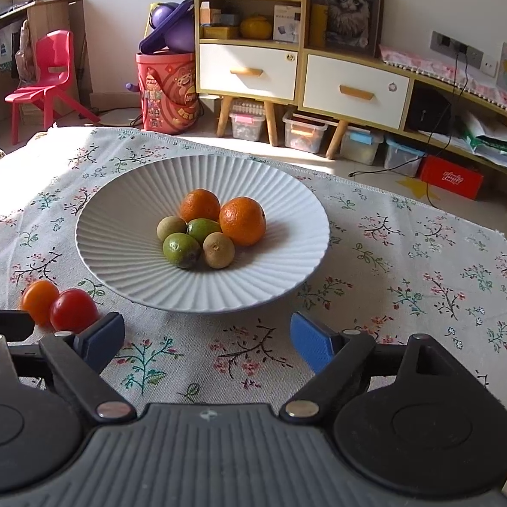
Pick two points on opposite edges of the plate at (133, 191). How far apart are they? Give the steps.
Physical size ≈ 20.5 cm
Edges: (75, 234), (330, 234)
Size in pixels = 330 - 75 = 255 px
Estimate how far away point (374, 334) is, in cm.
22.3
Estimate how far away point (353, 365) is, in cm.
7.1
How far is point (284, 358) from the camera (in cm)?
20.8
